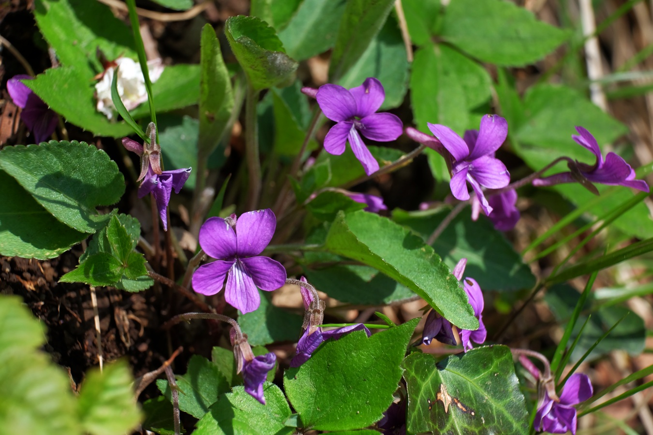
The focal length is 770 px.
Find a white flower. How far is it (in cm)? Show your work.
Pixel: (126, 84)
Endpoints: (96, 106), (160, 59)
Apparent size = √((160 - 96)² + (106 - 59)²) = 79 px
Physical size ≈ 2.0 cm
Distance = focal length · physical size / apparent size = 770 · 2.0 / 79 = 19.5 cm
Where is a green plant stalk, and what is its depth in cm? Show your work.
Pixel: (253, 147)
Endpoints: (250, 83), (254, 209)
Apparent size = √((254 - 250)² + (209 - 83)²) = 126 px
Physical size ≈ 3.2 cm
Distance = focal length · physical size / apparent size = 770 · 3.2 / 126 = 19.6 cm
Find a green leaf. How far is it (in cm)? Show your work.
Pixel: (401, 262)
Endpoints: (337, 216), (477, 321)
Apparent size = √((477 - 337)² + (321 - 216)²) = 175 px
Physical size ≈ 3.9 cm
Distance = focal length · physical size / apparent size = 770 · 3.9 / 175 = 17.2 cm
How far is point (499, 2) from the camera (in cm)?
25.2
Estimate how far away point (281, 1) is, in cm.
21.6
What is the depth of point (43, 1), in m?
0.19
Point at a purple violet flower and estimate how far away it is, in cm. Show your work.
Pixel: (240, 258)
Endpoints: (234, 306), (244, 214)
Apparent size = √((244 - 234)² + (306 - 214)²) = 93 px
Physical size ≈ 1.9 cm
Distance = focal length · physical size / apparent size = 770 · 1.9 / 93 = 15.7 cm
